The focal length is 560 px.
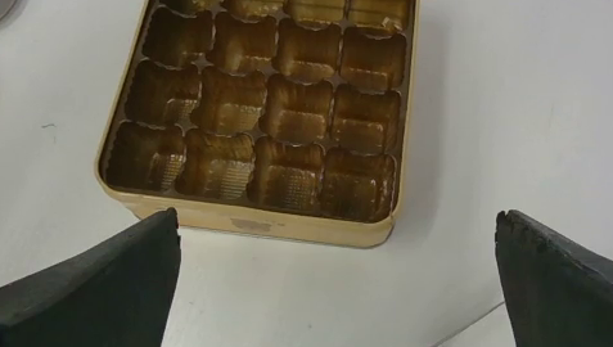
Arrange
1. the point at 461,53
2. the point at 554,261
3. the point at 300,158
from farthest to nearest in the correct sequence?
the point at 461,53
the point at 300,158
the point at 554,261

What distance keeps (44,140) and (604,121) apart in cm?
40.0

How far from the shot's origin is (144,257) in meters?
0.125

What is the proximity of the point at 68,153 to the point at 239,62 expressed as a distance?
13.9 cm

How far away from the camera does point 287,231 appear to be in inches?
13.91

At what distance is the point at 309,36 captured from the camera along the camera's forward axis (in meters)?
0.363

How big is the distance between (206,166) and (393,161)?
120 millimetres

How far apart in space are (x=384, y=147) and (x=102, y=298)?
257 mm

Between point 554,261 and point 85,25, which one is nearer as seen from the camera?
point 554,261

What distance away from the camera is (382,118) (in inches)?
13.79

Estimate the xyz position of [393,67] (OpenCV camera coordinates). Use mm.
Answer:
(57, -69, 358)

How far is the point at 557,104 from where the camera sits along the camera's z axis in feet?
1.285

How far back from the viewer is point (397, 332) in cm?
34.6

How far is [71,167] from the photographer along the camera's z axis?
0.395 m

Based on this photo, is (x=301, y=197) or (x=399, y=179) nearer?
(x=399, y=179)

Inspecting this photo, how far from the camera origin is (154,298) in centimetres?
13.2

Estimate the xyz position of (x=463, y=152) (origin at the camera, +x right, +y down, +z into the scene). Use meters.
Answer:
(0.110, -0.015, 0.383)

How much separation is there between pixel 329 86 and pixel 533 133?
155 mm

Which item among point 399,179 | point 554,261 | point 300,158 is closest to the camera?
point 554,261

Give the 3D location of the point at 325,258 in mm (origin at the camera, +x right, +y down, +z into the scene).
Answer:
(13, 55, 364)

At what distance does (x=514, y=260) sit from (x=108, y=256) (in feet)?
0.296

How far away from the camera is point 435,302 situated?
35.0 centimetres

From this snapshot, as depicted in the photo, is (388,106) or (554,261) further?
(388,106)
